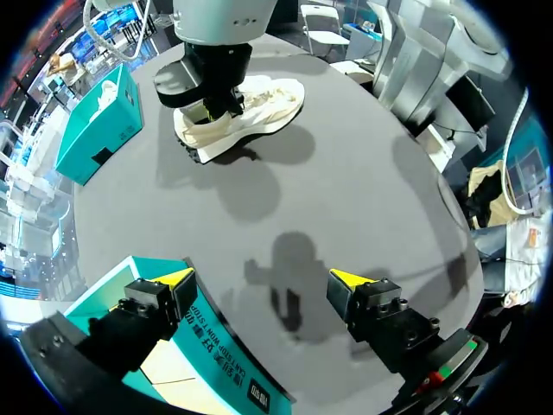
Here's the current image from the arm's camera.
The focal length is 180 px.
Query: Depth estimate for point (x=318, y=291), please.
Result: 27.4cm
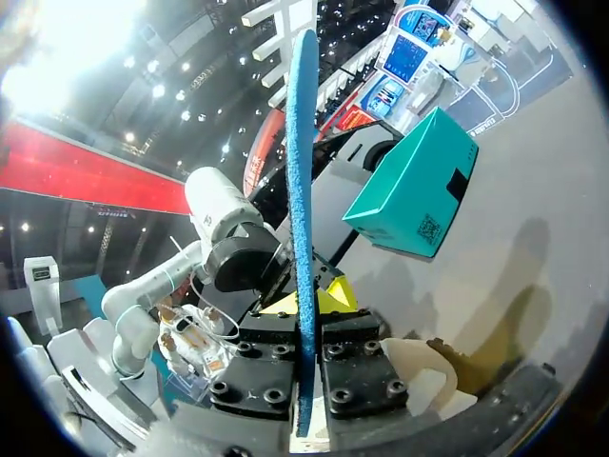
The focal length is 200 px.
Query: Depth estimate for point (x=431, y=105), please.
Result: 432.1cm
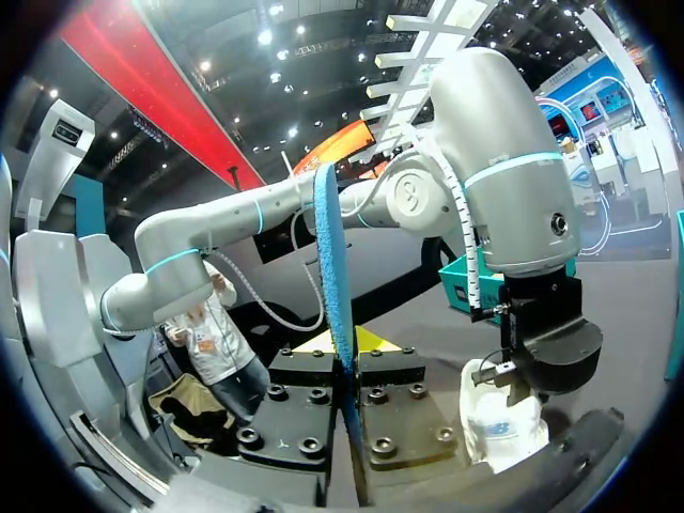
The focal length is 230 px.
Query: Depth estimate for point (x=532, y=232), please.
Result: 11.2cm
